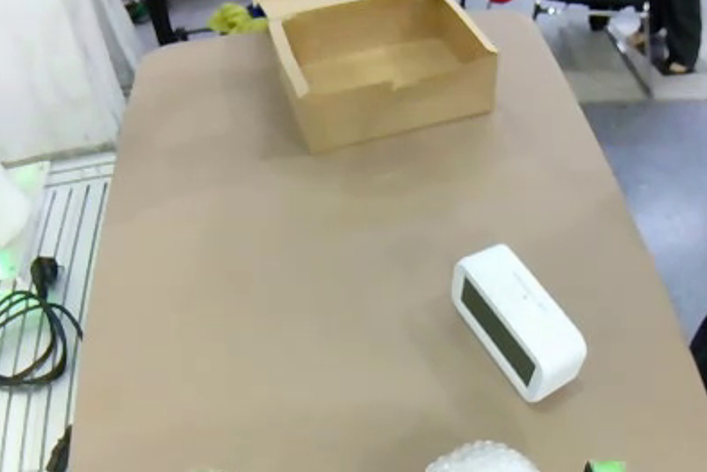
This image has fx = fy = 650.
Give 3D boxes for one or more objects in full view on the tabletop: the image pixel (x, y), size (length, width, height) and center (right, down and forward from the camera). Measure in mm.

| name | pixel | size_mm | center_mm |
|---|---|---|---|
| white digital clock | [539, 349] | [137, 57, 72] | [142, 83, 557] |

